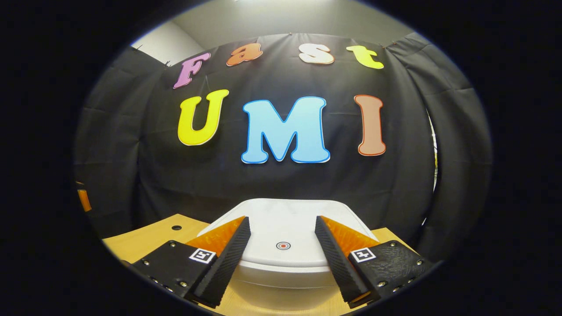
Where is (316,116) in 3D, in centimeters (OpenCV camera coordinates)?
(12.9, -20.0, 50.3)

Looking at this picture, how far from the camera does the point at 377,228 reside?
53.2 centimetres

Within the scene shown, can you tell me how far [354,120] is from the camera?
50.2 cm

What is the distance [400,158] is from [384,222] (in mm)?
378

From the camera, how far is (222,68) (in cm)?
55.3

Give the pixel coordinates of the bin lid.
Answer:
(285, 219)

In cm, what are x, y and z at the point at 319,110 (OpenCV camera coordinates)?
(14.2, -22.8, 50.2)

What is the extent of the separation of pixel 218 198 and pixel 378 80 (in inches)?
40.33

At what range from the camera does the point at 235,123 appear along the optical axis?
0.545 m

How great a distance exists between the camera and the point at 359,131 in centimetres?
50.6

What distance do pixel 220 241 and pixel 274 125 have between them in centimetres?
49.1

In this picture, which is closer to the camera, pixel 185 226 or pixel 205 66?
pixel 185 226

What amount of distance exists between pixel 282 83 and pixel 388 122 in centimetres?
52.0

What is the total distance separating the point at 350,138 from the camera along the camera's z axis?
0.511 meters

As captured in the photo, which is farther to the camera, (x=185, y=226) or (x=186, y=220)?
(x=186, y=220)

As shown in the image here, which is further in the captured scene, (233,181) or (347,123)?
(233,181)

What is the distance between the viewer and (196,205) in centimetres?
58.8

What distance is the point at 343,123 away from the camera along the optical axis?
50.6cm
